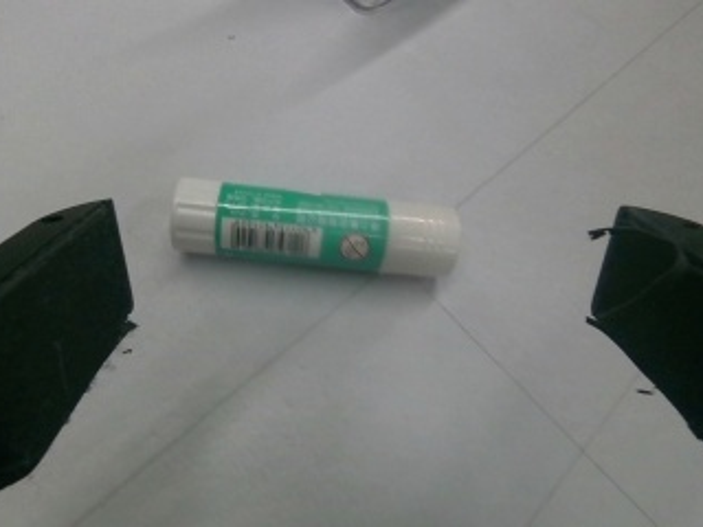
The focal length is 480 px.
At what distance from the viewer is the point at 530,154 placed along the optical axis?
216 mm

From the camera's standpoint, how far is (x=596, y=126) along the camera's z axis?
231 mm

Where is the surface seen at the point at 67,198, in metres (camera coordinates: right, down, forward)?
(-0.103, -0.024, 0.168)

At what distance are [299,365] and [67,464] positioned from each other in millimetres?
74

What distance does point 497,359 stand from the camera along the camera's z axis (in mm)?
173

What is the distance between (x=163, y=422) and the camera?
0.144 metres

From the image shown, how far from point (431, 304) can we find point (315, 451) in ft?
0.218

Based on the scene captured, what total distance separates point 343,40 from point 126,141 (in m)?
0.111

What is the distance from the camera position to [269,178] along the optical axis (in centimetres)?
18.6

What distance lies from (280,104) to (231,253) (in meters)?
0.079

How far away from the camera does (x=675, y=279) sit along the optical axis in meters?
0.074

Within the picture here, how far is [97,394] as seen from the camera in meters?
0.144

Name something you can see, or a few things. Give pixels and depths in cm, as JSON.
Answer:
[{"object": "glue stick", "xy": [315, 227], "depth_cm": 15.6}]

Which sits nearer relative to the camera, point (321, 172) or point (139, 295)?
point (139, 295)

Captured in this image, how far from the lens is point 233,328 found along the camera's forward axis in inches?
6.31

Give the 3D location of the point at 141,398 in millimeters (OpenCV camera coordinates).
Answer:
(-66, 42, 146)

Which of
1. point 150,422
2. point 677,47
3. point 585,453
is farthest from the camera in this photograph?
point 677,47

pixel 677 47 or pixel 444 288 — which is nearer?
pixel 444 288
